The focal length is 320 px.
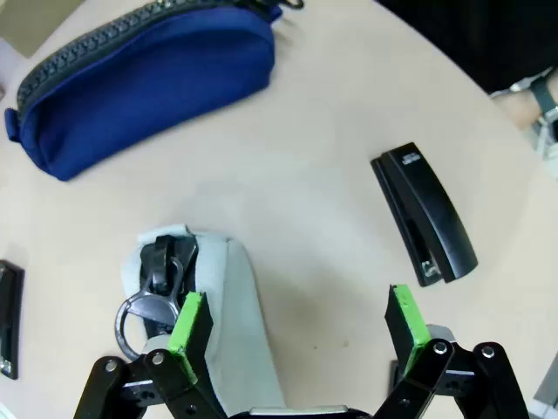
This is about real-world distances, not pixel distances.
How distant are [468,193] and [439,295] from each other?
103mm

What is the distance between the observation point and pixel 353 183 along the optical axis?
0.848 ft

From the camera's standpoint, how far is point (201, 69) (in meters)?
0.20

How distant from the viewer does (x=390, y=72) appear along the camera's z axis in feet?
0.91

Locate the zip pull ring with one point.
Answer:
(139, 319)

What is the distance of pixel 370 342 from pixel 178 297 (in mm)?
172

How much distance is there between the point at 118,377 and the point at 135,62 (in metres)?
0.19

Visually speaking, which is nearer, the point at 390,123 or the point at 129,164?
the point at 129,164

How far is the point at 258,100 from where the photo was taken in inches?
10.12

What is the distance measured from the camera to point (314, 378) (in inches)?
9.36

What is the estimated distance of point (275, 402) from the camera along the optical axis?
0.683 ft

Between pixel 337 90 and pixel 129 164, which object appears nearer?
pixel 129 164

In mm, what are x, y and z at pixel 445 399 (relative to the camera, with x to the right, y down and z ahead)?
(167, 183, 248)

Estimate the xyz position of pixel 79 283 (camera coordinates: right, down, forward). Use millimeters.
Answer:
(-167, 56, 225)

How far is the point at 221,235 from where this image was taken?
0.785ft

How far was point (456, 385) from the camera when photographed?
0.08 metres

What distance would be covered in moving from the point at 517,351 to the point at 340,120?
1.057 feet

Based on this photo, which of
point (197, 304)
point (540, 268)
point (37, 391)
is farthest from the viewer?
point (540, 268)
